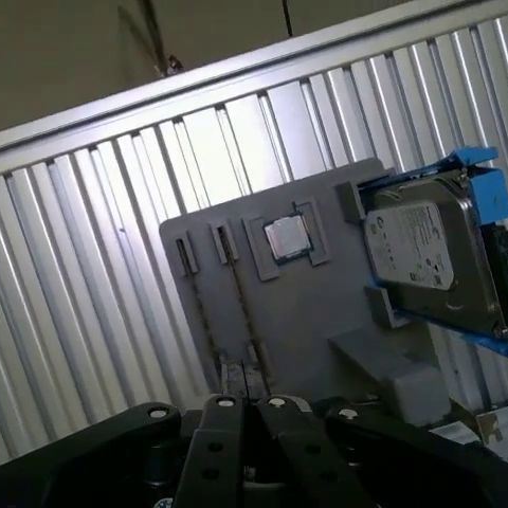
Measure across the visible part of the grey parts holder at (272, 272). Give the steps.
Real span ≈ 19.3 cm
Edge pixels: (269, 190), (326, 397)
Span in the image = √((326 - 269)² + (397 - 190)²) = 215 px
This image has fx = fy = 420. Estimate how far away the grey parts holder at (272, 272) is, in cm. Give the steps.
Distance = focal length × real span / span in the image = 420 × 19.3 / 215 = 37.7 cm
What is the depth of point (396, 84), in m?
0.38
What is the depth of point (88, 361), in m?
0.38
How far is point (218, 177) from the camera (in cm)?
37.3
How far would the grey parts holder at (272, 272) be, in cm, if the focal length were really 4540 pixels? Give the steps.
Distance = focal length × real span / span in the image = 4540 × 19.3 / 215 = 407.5 cm
